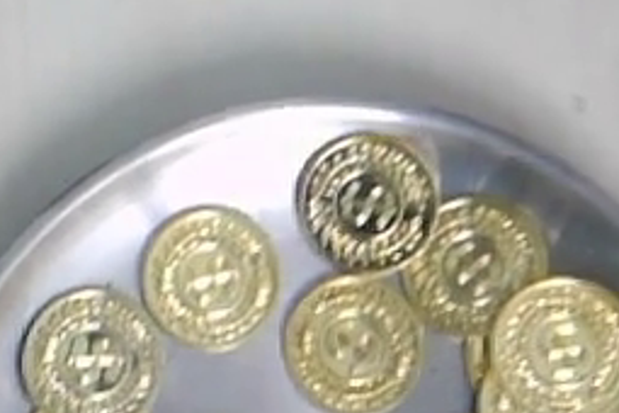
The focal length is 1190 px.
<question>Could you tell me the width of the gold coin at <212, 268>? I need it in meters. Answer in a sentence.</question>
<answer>For the gold coin at <212, 268>, the width is 0.03 m.</answer>
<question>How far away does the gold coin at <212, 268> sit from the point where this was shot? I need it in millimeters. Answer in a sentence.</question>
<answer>Relative to the camera, the gold coin at <212, 268> sits at a depth of 298 mm.</answer>
